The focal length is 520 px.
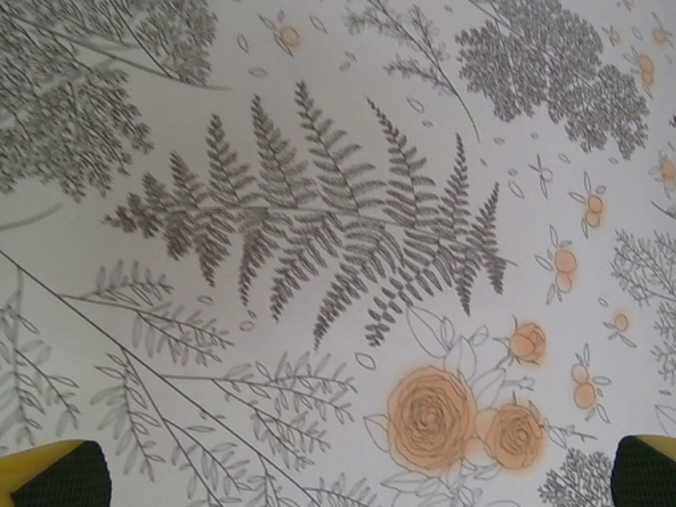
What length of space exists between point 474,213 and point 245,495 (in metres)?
0.14

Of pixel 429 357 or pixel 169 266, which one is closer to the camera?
pixel 169 266

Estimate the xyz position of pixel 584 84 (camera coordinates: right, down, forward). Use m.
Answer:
(0.126, -0.086, 0.263)

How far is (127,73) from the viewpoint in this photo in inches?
7.16

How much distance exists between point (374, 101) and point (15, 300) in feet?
0.49

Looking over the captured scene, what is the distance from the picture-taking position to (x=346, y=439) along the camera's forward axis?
0.19 metres

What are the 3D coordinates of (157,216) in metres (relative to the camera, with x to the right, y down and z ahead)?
(-0.061, -0.013, 0.177)

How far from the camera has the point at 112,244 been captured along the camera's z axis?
0.17 metres

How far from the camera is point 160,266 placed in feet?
0.57

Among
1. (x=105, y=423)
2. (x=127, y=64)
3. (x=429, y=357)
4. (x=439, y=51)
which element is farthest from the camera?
(x=439, y=51)

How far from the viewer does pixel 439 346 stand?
207mm

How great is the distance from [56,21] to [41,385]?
11.9cm

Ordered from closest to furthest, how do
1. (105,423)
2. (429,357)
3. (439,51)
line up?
(105,423) → (429,357) → (439,51)

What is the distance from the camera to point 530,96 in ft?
0.81

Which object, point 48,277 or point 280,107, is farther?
point 280,107

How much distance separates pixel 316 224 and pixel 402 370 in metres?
0.07

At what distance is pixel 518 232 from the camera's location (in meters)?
0.23

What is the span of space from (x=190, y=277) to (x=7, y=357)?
5.8 cm

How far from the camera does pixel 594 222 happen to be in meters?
0.25

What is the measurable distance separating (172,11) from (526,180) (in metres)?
0.16

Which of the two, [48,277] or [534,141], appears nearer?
[48,277]

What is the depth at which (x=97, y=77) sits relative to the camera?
0.18 meters

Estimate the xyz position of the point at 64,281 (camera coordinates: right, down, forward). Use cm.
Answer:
(-8.6, 0.9, 16.3)
